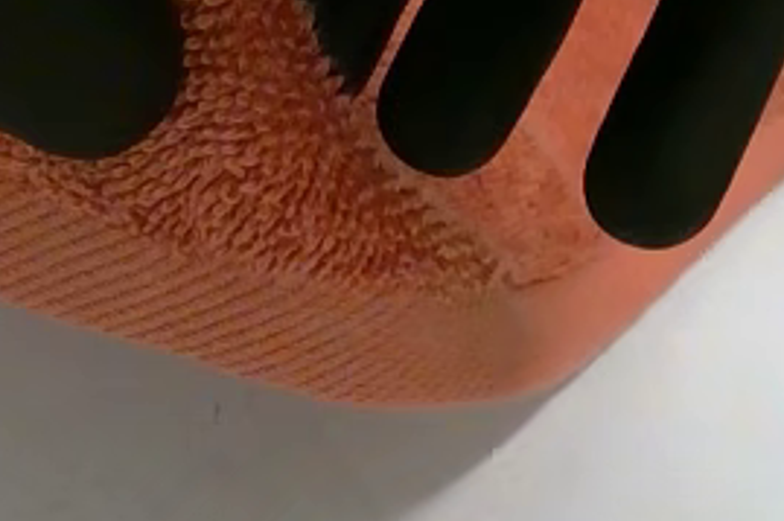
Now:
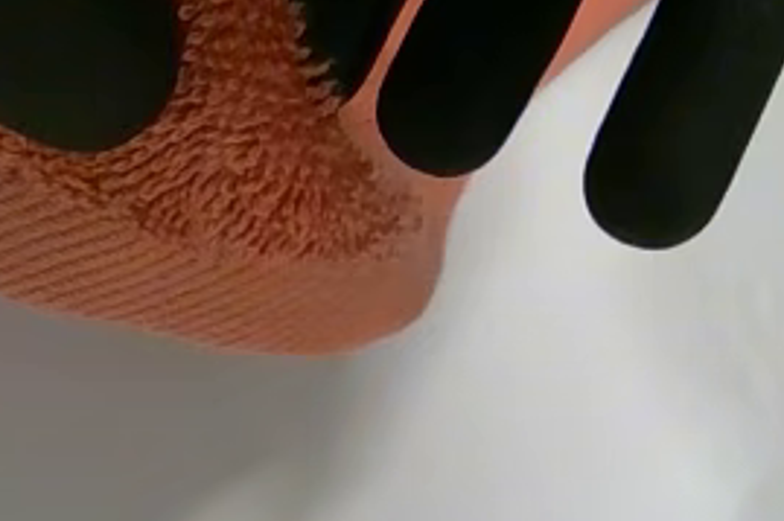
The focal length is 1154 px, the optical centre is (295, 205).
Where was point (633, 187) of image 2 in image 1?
on the gripper
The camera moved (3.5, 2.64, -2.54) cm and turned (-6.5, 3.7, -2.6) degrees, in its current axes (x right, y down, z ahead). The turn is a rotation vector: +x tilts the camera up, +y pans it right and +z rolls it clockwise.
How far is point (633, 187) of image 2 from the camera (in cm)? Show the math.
Same point in image 1: it moves with the camera, so can't triangulate
Depth ≈ 11.9 cm
